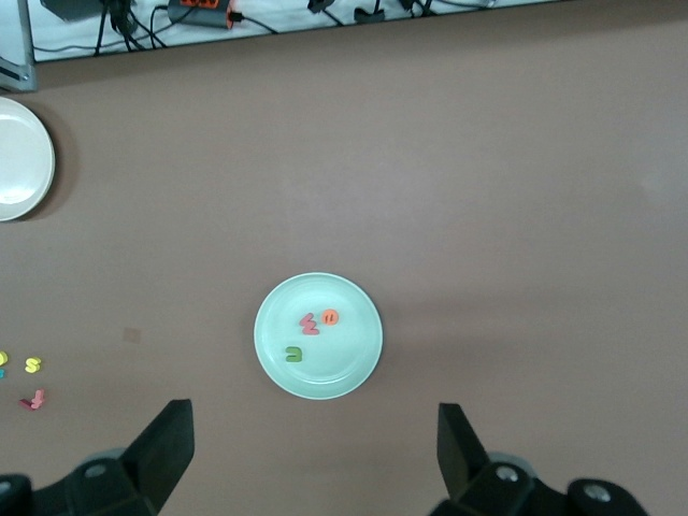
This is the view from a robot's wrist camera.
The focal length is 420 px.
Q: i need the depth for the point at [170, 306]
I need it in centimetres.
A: It's roughly 68.2 cm from the lens.
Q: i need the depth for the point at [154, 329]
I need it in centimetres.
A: It's roughly 68.6 cm from the lens.
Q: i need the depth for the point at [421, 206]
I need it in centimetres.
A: It's roughly 64.1 cm from the lens.
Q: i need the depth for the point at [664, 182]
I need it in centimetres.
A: It's roughly 61.1 cm from the lens.
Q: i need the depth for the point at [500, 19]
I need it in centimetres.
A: It's roughly 61.9 cm from the lens.
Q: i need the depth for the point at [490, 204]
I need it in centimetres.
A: It's roughly 63.3 cm from the lens.
